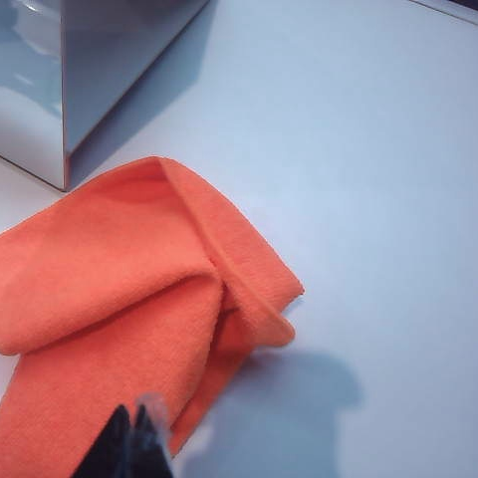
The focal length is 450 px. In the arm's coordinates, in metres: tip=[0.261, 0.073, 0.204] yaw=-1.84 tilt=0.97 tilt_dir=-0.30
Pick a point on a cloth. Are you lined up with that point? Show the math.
Cloth: pixel (137, 288)
Where the gripper would land if it went straight down: (148, 430)
Error right in the picture ≈ -0.007 m
Error up in the picture ≈ 0.063 m
Picture right, in the arm's axes = (cos(yaw), sin(yaw)) = (cos(-1.84), sin(-1.84)) = (-0.266, -0.964)
Picture up, in the arm's axes = (-sin(yaw), cos(yaw)) = (0.964, -0.266)
Move = error right * picture right + error up * picture up = -0.007 * (-0.266, -0.964) + 0.063 * (0.964, -0.266) = (0.063, -0.010) m
New position = tip + move = (0.261, 0.073) + (0.063, -0.010) = (0.324, 0.063) m
Distance to move = sqrt(0.063^2 + (-0.010)^2) = 0.064 m
Lined up (within 0.02 m)? 0.064 >= 0.02, so no
